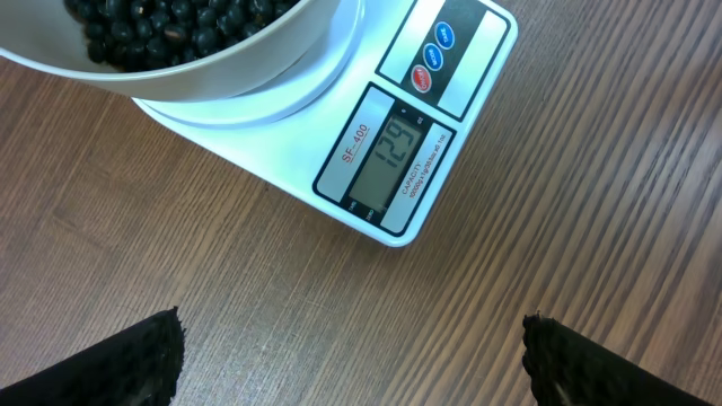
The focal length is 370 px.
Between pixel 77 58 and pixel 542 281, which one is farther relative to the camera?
pixel 542 281

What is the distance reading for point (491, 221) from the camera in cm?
21.7

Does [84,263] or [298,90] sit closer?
[298,90]

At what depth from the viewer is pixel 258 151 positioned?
0.195 meters

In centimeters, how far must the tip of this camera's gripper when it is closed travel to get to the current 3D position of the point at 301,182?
11.4

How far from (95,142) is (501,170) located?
0.247 meters

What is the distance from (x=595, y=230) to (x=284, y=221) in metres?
0.185

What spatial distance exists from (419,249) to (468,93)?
0.308 feet

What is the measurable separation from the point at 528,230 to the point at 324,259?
122 millimetres

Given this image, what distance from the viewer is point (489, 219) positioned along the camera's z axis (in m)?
0.218

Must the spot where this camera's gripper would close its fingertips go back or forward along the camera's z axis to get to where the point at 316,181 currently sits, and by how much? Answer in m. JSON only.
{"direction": "forward", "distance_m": 0.100}

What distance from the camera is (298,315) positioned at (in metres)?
0.212

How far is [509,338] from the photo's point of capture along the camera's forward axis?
0.212 m

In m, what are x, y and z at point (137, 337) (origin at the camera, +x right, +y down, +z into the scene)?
(-0.048, 0.028, 0.077)

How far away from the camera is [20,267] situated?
0.213 metres

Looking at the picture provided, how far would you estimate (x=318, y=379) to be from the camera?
0.686ft

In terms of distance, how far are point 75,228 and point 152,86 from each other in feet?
0.475

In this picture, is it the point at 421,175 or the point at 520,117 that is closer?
the point at 421,175

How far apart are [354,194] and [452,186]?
6.2 centimetres

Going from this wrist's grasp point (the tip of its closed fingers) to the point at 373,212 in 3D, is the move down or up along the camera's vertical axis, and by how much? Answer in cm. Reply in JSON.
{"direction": "up", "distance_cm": 2.9}

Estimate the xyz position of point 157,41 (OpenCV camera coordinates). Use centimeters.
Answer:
(-9.3, -7.4, 16.5)

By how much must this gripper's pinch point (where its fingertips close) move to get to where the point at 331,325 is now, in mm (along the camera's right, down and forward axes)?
(-17, 36, 116)

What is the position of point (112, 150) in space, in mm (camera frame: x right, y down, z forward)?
(-152, -32, 220)

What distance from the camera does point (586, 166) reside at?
0.221 meters

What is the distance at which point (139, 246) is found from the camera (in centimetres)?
21.5
